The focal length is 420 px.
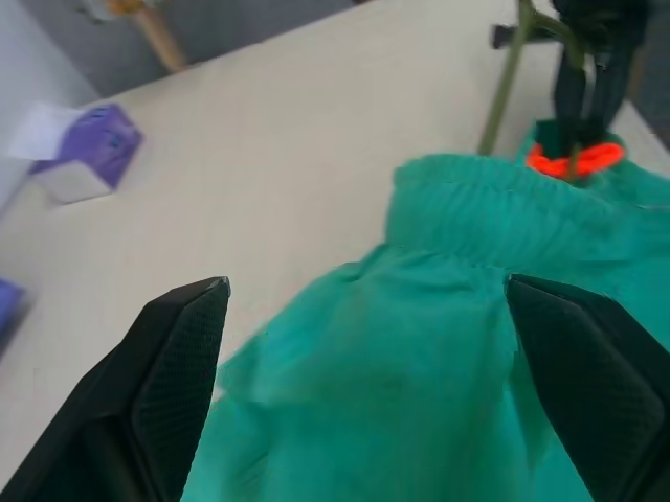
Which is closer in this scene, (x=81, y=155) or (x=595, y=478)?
(x=595, y=478)

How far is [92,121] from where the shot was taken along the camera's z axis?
0.543 metres

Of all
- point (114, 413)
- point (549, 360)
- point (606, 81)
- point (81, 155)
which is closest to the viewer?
point (114, 413)

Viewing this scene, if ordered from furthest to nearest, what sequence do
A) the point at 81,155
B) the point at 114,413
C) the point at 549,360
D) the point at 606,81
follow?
the point at 81,155 → the point at 606,81 → the point at 549,360 → the point at 114,413

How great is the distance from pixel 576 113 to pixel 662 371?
216 mm

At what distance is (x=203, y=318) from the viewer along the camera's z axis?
86mm

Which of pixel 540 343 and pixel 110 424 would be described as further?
pixel 540 343

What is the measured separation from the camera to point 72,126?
552mm

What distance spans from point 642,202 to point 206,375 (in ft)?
0.825

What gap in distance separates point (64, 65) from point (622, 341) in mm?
1032

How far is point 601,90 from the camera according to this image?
22.0 cm

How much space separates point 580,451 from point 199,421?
2.81 inches

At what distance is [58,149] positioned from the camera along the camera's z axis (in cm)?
53.8

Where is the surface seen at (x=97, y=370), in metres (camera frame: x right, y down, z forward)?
(-0.037, 0.018, 0.064)

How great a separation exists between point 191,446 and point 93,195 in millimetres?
573

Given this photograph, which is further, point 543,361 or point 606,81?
point 606,81

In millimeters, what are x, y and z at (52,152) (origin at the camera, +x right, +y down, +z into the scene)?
(-371, -135, 536)

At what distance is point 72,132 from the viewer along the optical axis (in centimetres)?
54.7

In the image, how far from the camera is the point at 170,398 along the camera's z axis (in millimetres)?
68

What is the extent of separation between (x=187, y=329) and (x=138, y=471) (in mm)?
24

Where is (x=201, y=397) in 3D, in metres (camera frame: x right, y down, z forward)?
(-0.027, 0.029, 0.082)

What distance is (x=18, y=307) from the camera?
1.514 feet

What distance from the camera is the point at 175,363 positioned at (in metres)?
0.070
